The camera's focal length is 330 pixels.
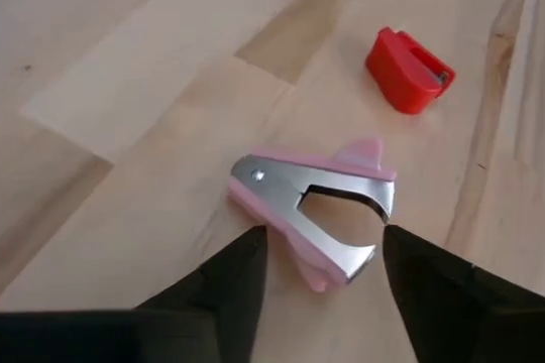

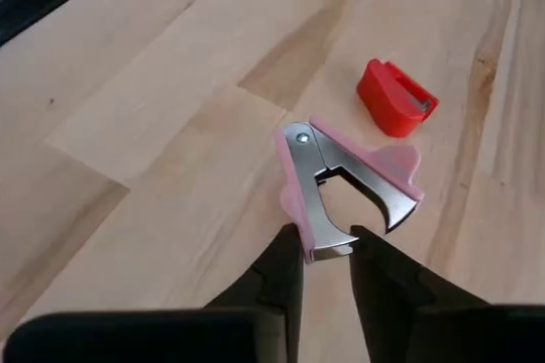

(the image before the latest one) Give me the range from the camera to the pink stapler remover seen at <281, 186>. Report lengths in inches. 4.3 inches
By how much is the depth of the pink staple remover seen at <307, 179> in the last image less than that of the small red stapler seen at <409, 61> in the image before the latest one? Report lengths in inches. 1.3 inches
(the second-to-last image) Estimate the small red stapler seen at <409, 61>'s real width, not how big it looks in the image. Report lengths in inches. 1.5 inches
